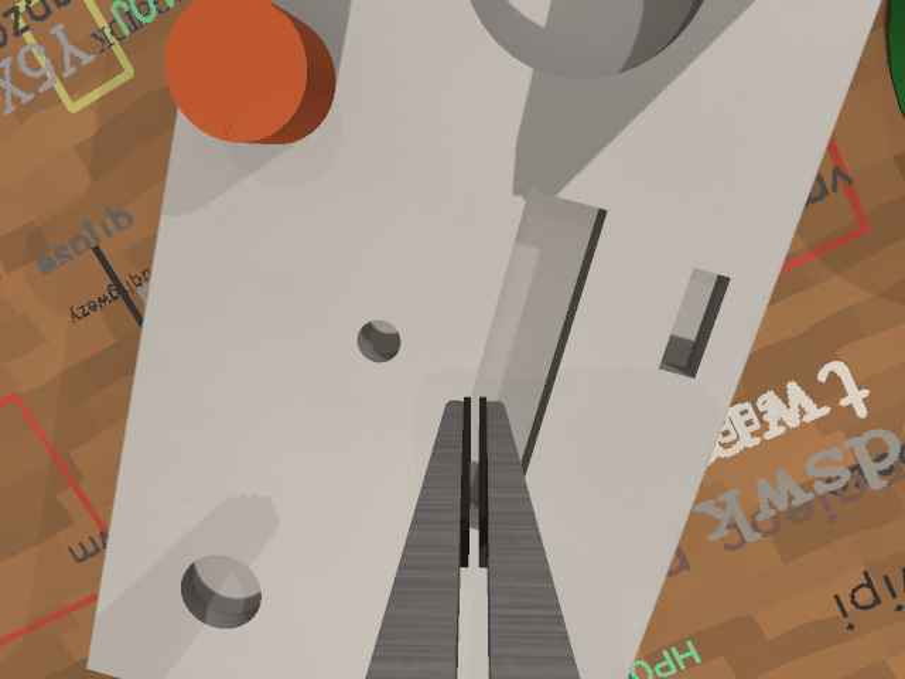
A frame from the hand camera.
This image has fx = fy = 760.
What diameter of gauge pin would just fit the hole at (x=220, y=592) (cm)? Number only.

1.7

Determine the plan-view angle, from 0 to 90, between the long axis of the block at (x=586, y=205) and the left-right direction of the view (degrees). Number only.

75

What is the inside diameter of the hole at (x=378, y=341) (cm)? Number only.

0.8

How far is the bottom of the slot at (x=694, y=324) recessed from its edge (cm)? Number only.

0.8

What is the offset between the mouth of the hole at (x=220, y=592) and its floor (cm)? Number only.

0.6

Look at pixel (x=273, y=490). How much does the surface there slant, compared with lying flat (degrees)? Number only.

0

